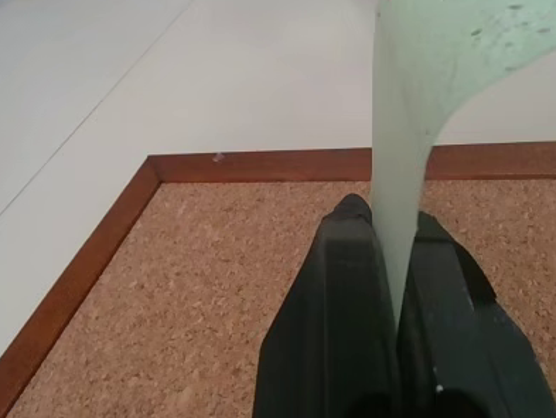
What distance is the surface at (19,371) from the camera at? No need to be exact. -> Close to 0.20 metres.
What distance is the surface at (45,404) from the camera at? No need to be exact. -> Close to 0.19 metres.
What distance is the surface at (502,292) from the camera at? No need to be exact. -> Close to 0.16 metres.
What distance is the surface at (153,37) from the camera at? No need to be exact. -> Close to 0.42 metres.
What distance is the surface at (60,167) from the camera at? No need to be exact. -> Close to 0.31 metres.
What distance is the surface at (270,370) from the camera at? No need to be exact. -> Close to 0.07 metres.
